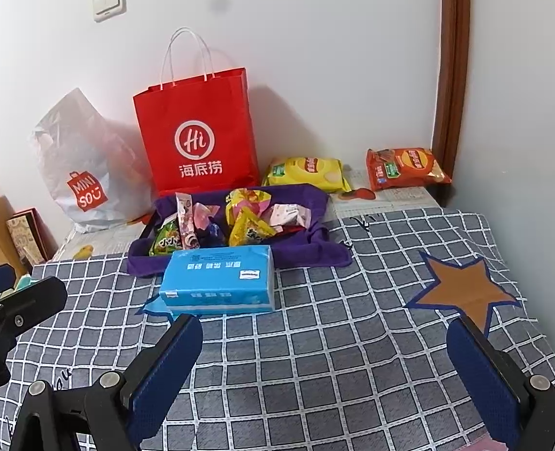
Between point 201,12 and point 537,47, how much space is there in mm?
659

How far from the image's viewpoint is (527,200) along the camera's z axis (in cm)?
40.0

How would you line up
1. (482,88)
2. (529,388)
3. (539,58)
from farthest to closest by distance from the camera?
(482,88) → (539,58) → (529,388)

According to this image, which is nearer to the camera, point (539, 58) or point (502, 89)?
point (539, 58)

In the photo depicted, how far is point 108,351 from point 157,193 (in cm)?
39.8

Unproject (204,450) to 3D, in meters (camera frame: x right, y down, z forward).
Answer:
(-0.091, 0.240, 0.251)

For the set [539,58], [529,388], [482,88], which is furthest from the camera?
[482,88]

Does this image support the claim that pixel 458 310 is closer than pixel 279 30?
Yes

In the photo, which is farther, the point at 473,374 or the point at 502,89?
the point at 502,89

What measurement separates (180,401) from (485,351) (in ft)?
1.098

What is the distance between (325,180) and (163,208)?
35.2 centimetres

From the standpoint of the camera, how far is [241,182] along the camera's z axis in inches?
24.37

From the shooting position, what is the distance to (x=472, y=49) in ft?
1.570

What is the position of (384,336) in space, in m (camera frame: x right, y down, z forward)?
(0.131, 0.140, 0.340)

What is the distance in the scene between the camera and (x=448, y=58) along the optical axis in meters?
0.537

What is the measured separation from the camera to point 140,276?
1.550 feet

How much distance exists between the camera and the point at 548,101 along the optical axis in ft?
0.988

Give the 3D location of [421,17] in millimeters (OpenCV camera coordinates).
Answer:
(311, -496, 512)

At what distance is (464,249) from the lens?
447mm

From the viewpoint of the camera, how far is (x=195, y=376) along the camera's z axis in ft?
1.064

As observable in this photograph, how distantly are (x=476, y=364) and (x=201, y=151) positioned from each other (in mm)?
586

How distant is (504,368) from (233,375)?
1.044ft

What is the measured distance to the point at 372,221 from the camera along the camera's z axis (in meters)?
0.533
